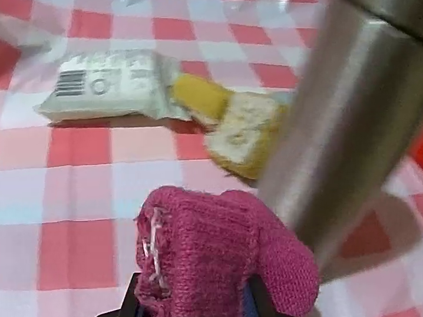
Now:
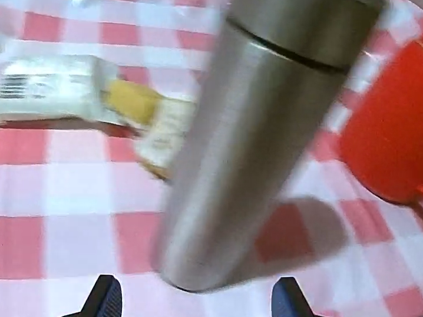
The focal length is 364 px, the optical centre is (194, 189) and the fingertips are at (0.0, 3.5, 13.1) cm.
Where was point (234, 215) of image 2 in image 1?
[337, 208]
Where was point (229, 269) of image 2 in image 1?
[323, 267]
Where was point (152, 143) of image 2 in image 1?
[227, 138]
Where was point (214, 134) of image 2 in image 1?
[320, 121]
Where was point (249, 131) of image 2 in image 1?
[358, 118]
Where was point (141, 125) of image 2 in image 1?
[212, 120]
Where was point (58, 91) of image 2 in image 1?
[119, 86]
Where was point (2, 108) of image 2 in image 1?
[60, 106]
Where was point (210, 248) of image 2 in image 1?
[309, 245]
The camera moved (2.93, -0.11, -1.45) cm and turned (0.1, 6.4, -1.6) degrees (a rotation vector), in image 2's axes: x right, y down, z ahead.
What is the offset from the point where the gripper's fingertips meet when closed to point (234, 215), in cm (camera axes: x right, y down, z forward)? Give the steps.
Same point in image 1: (337, 208)
Lens distortion: too large to triangulate
Depth ≈ 18.4 cm
Right of the camera = (x - centre x) · depth / focal length = (234 - 194) · 18.4 / 364 = 2.0 cm
Down from the camera = (y - centre y) · depth / focal length = (215 - 189) · 18.4 / 364 = 1.3 cm
From the fingertips = (right, down, depth) - fingertips = (2.0, 1.3, 18.4) - (0.0, 3.5, 13.1) = (2.0, -2.2, 5.3) cm
Between the fingers? no
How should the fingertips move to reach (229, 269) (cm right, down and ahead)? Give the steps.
Same point in image 1: (323, 267)
Lens distortion: too large to triangulate
Depth ≈ 24.0 cm
Right of the camera = (x - centre x) · depth / focal length = (229 - 194) · 24.0 / 364 = 2.3 cm
Down from the camera = (y - centre y) · depth / focal length = (269 - 189) · 24.0 / 364 = 5.3 cm
From the fingertips = (right, down, depth) - fingertips = (2.3, 5.3, 24.0) - (0.0, 3.5, 13.1) = (2.3, 1.8, 10.9) cm
Between the fingers? no
